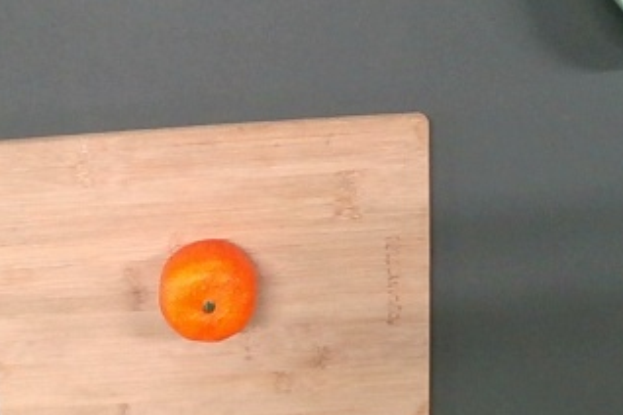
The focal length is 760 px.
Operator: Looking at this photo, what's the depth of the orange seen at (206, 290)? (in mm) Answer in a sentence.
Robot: Measured from the camera, the orange seen at (206, 290) is 497 mm away.
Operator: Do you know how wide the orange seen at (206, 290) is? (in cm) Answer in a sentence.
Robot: The real-world width of the orange seen at (206, 290) is close to 6.5 cm.
